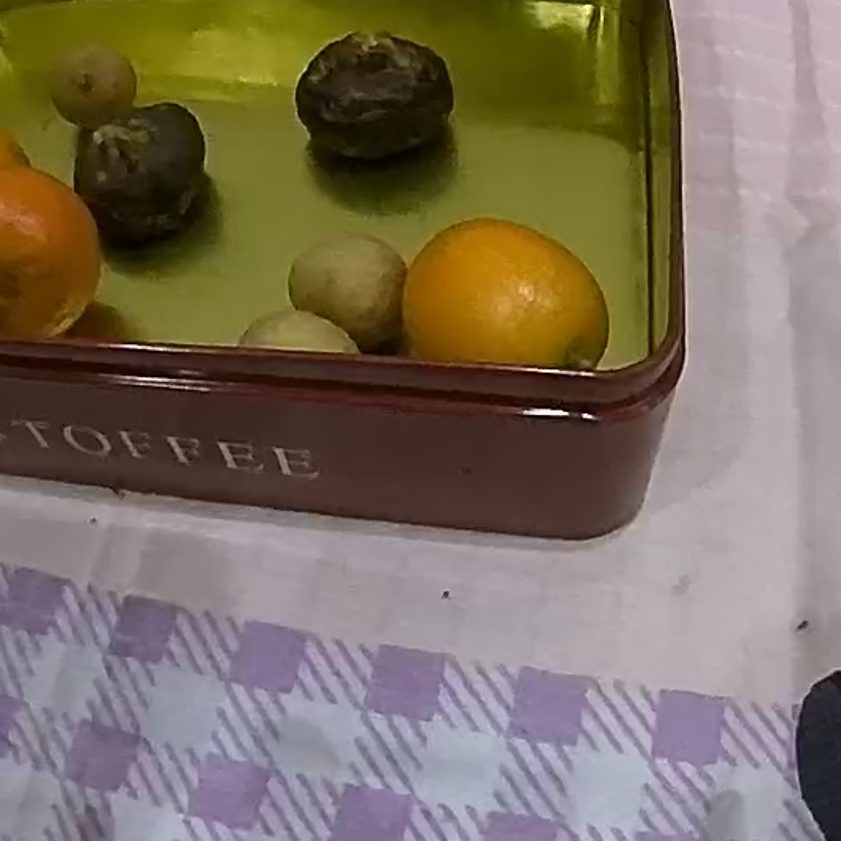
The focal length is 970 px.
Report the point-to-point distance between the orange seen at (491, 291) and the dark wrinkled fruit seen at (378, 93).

7.8 centimetres.

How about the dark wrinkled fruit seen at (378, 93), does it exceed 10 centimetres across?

No.

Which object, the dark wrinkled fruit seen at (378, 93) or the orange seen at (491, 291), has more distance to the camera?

The dark wrinkled fruit.

